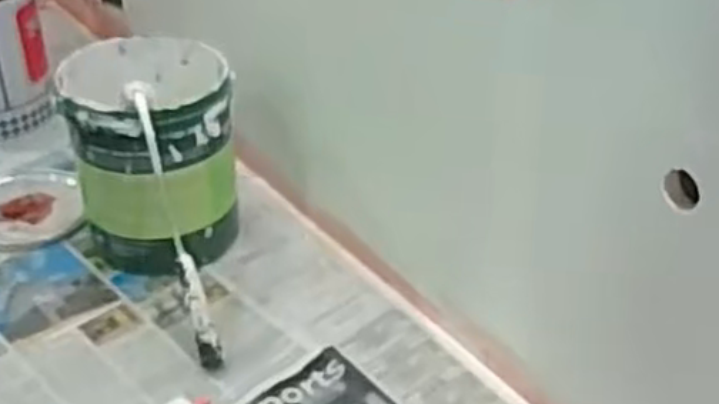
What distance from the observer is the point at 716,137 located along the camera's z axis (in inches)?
25.92

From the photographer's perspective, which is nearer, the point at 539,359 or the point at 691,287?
the point at 691,287

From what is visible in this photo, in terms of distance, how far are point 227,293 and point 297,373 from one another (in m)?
0.150

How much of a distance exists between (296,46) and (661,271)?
0.574 metres

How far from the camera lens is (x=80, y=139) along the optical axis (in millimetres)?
1025

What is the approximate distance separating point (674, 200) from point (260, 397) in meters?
0.468

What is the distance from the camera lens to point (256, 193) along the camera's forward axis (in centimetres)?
124.2

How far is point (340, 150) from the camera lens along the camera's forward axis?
1.111m

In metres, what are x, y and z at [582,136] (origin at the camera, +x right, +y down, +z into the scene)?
(0.178, -0.052, 0.719)

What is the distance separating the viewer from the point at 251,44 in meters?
1.197

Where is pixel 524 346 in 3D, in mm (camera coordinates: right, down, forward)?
(159, 139, 876)

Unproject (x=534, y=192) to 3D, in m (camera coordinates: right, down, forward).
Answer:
(0.148, -0.008, 0.769)

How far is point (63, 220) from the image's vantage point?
1212 mm

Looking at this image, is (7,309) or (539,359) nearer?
(539,359)

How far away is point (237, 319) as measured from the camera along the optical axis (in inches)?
40.94

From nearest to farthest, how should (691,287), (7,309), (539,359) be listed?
(691,287) < (539,359) < (7,309)

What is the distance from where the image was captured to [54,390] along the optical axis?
97.6 centimetres

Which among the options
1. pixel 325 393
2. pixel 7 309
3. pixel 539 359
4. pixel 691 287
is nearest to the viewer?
pixel 691 287

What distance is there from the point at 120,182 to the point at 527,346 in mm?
469

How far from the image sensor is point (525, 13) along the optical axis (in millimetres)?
741

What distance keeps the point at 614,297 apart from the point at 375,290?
37.8 cm

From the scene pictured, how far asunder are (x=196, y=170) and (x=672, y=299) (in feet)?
1.773

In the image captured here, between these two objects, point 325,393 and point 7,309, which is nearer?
point 325,393
